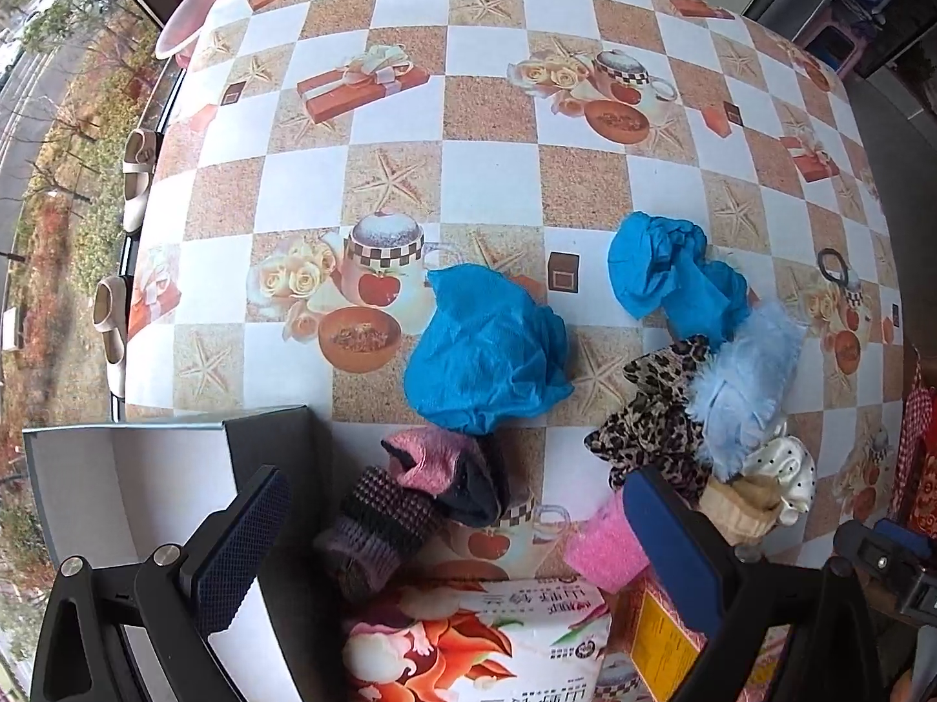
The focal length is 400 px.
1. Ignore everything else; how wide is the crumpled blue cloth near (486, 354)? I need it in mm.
80 mm
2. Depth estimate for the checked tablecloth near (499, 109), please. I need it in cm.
23.9 cm
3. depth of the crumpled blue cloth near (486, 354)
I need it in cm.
18.0 cm
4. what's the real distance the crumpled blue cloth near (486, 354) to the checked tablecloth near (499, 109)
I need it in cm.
18.3 cm
